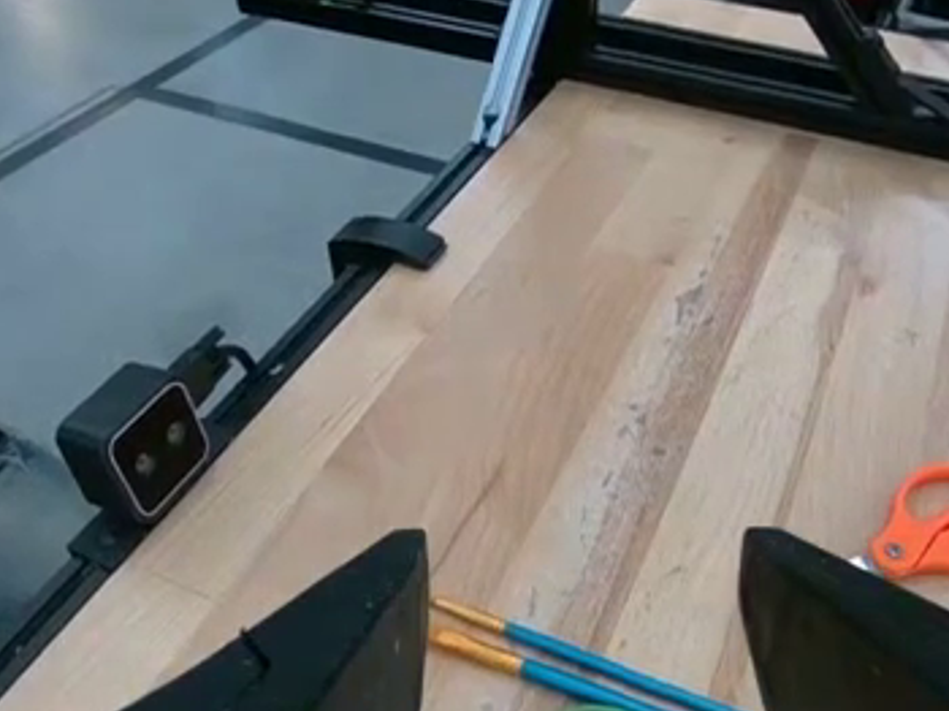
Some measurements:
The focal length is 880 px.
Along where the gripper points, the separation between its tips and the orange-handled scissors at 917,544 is 21 centimeters.
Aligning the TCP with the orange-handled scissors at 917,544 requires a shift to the right.
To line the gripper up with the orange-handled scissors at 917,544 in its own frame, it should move 15 centimeters right and 11 centimeters down.
